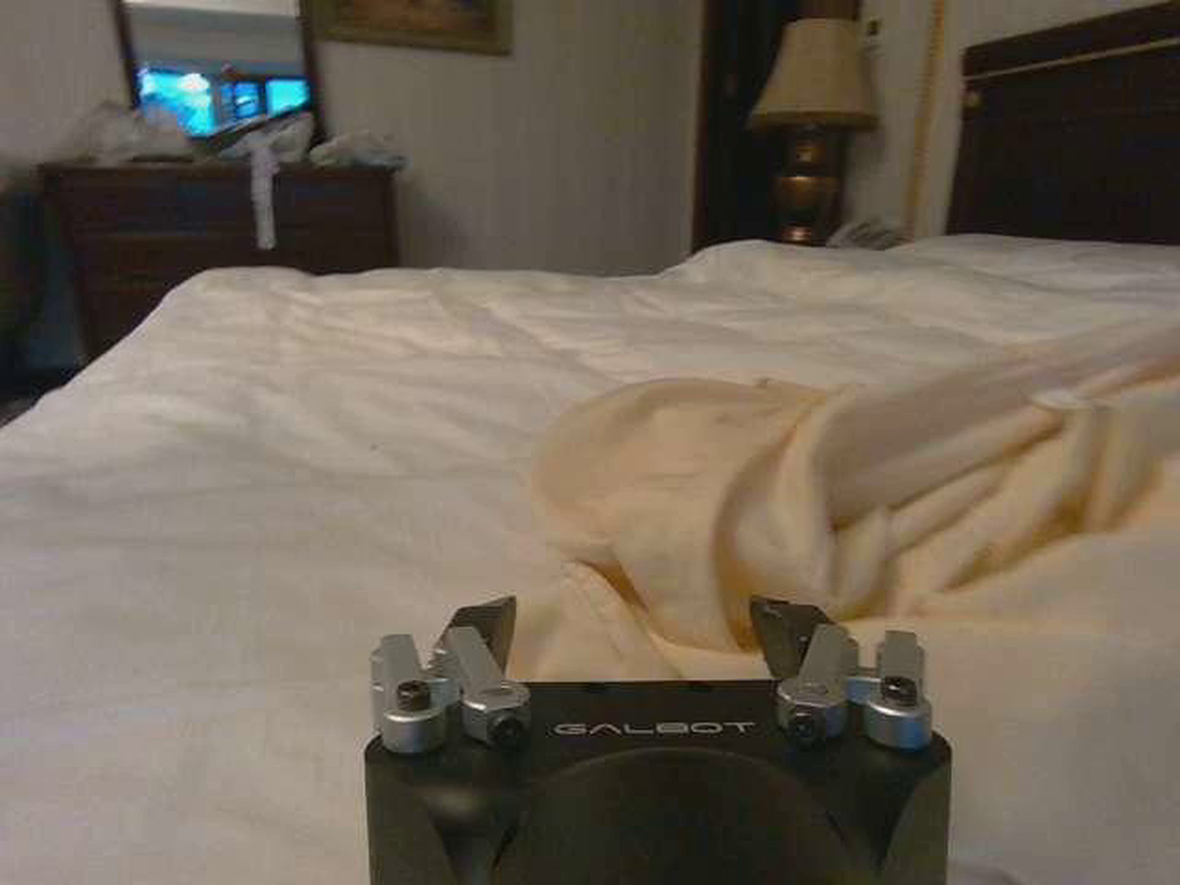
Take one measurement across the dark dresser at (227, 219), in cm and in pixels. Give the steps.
True size ≈ 117.8 cm
Opposite edges: (70, 260), (392, 178)
Size in pixels = √((392 − 70)² + (260 − 178)²) = 332 px
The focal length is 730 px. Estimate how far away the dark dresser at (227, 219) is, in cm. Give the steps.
Depth = focal length × true size ÷ size in pixels = 730 × 117.8 ÷ 332 = 259.0 cm
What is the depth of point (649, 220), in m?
3.809
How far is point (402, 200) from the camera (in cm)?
334.4
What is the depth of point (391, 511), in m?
0.405
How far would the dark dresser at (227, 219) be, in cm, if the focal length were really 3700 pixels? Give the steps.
Depth = focal length × true size ÷ size in pixels = 3700 × 117.8 ÷ 332 = 1312.8 cm
